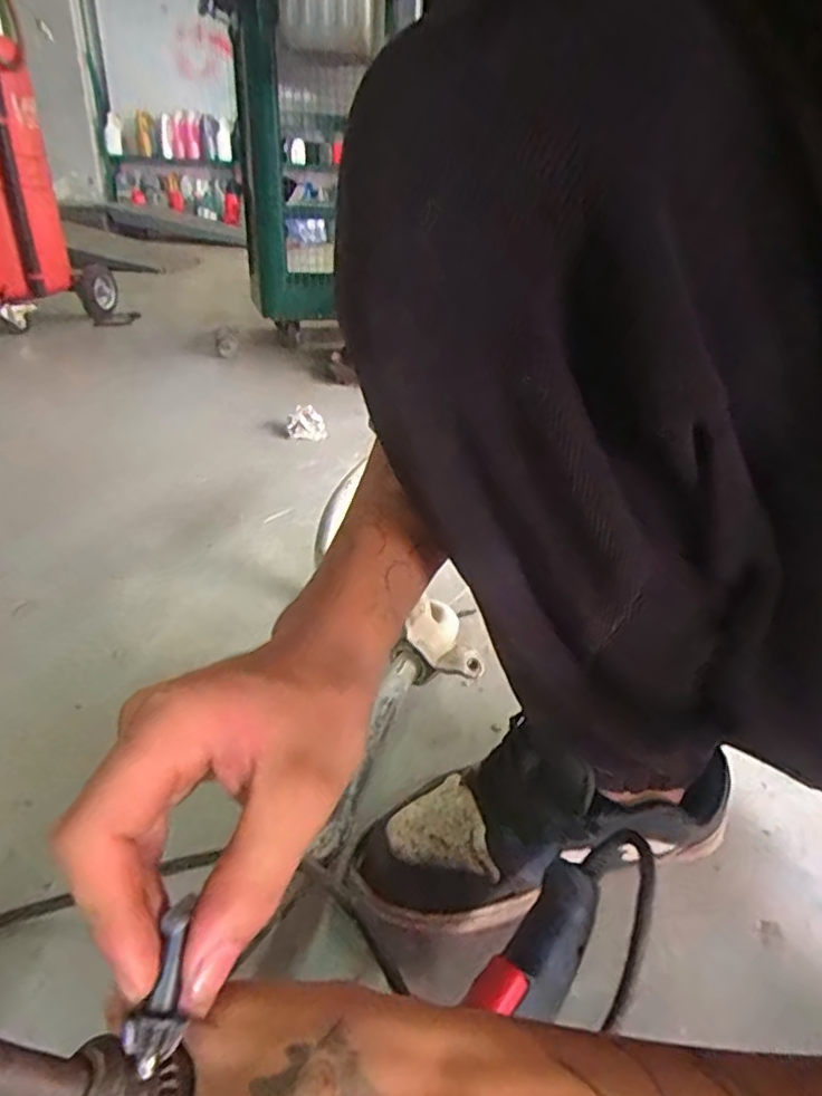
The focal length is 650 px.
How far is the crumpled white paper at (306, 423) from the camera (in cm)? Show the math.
Edge pixels: (285, 426), (325, 426)
Actual size: about 7.6 cm
Size in pixels = 325 - 285 = 40 px
Depth = focal length * actual size / size in pixels = 650 * 7.6 / 40 = 123.5 cm
